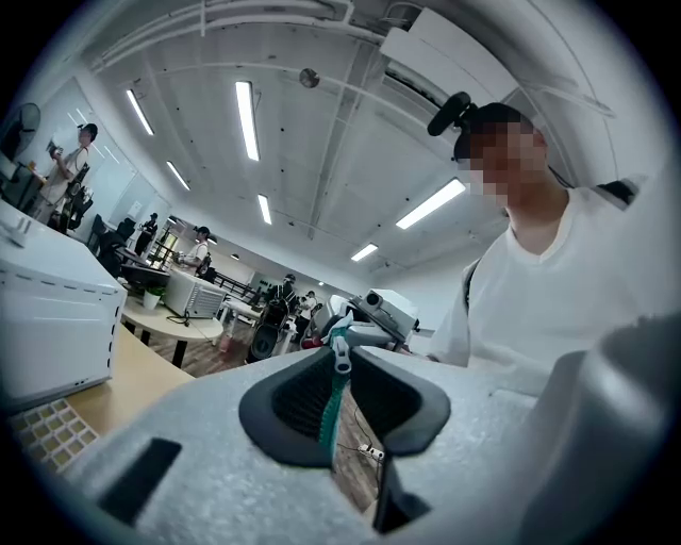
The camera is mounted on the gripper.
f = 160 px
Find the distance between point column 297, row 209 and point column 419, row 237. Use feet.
11.0 ft

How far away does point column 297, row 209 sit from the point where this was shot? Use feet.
14.3 ft

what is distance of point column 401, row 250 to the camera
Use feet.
14.1 ft

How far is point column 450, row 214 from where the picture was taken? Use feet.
8.4 ft

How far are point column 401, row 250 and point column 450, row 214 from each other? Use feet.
6.0 ft

